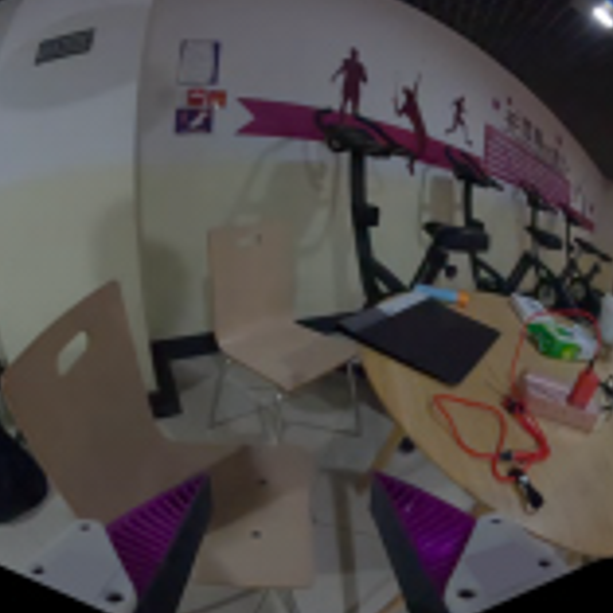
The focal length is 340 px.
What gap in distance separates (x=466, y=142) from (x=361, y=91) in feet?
3.67

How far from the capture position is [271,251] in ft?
4.58

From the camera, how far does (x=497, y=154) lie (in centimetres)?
261.2

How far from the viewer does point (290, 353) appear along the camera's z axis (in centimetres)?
124.5

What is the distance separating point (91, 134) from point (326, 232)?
150.2 cm

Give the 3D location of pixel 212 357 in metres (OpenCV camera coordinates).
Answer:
(-0.542, 0.286, 1.913)

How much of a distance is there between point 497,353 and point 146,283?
167.7cm

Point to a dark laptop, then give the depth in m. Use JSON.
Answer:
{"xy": [400, 318], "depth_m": 0.664}

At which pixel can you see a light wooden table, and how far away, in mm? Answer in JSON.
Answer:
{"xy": [419, 396], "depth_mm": 448}

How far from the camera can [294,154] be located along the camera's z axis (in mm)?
1843

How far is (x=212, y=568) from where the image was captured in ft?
1.55

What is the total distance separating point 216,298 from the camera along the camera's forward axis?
121.5 centimetres

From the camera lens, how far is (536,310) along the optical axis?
2.620 ft

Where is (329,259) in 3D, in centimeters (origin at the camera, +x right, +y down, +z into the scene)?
(15.4, -30.9, 222.1)

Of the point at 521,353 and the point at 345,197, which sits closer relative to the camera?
the point at 521,353

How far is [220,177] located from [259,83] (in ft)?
1.95

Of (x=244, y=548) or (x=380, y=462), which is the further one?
(x=380, y=462)

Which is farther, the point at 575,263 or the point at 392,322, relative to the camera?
the point at 575,263

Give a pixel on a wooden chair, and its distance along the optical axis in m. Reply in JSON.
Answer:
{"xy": [91, 392], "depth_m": 0.494}

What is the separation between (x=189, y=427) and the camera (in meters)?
1.38
